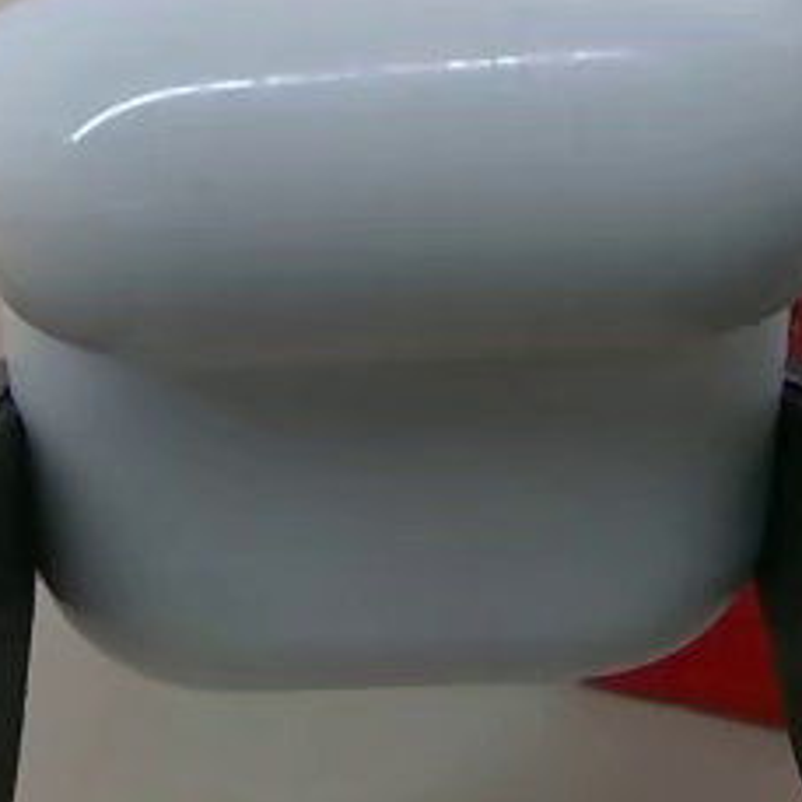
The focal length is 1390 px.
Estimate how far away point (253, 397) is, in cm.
8.4
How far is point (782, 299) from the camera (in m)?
0.08
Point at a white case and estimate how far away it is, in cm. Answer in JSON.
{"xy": [415, 309], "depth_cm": 7.5}
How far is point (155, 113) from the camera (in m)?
0.07
